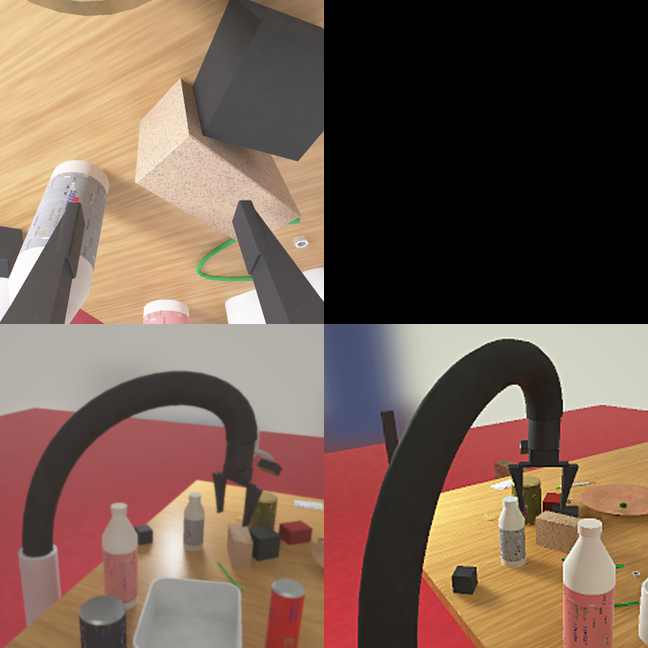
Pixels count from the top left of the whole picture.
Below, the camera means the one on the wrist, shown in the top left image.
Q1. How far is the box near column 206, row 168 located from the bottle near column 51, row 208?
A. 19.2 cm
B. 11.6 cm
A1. B

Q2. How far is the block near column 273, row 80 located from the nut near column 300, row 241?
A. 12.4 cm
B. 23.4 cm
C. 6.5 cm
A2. B

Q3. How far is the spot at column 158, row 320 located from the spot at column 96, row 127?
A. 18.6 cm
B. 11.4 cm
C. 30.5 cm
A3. C

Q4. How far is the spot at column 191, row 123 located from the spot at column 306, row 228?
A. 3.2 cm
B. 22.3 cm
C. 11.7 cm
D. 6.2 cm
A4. B

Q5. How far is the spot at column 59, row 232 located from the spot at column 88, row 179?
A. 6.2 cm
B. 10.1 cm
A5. B

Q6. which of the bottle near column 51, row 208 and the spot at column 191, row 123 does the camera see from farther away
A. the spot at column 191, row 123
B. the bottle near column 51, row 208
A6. B

